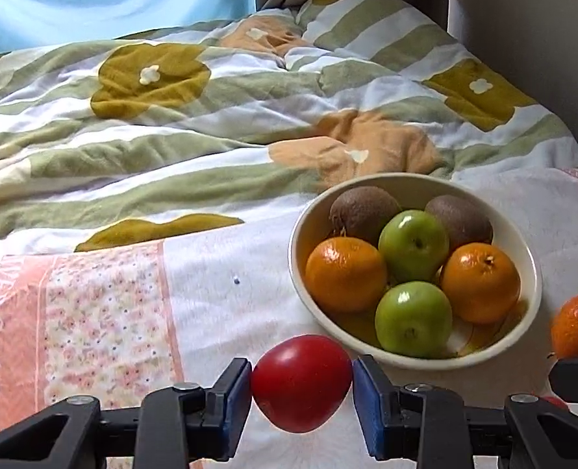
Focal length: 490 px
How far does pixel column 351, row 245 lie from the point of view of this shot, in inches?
13.7
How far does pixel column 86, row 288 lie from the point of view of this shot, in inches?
15.2
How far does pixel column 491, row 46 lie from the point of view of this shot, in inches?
50.0
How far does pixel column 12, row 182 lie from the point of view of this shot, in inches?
29.8
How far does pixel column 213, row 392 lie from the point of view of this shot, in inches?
4.6
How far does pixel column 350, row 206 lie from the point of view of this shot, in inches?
15.2
